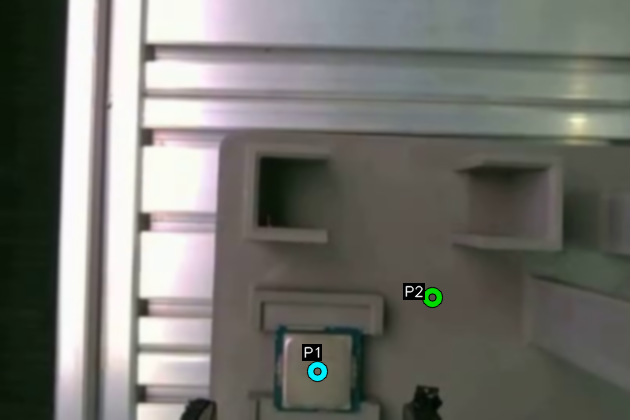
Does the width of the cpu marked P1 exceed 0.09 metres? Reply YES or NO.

NO

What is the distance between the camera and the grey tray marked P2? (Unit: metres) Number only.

0.283

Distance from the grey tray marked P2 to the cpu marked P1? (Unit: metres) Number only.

0.062

